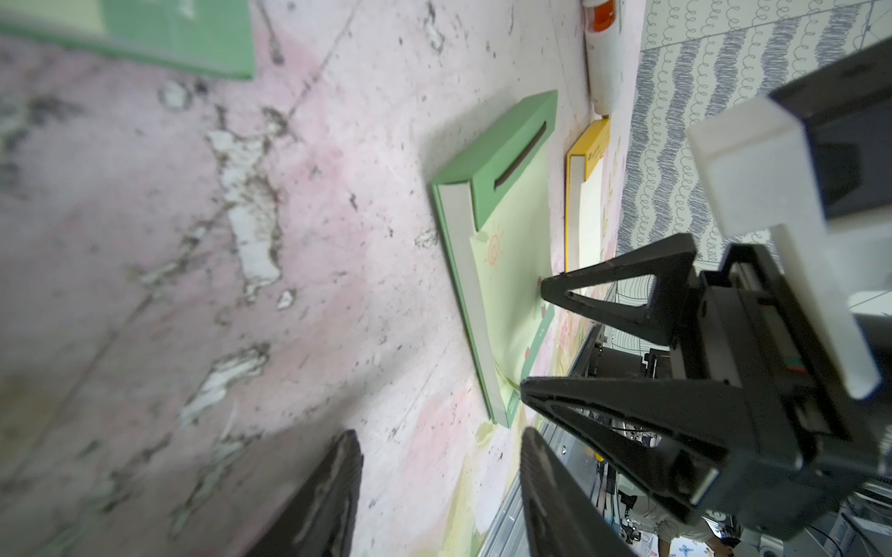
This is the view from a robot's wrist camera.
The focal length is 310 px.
**Shift the hand to face the thin pale page at [512, 242]: how much over and up or down, in centimetres? A rough figure will do. Positive means left and up.**
-3, +3

**Would the gripper still be short of the thin pale page at [512, 242] after advancing 5 centimetres in the direction it points?**
Yes.

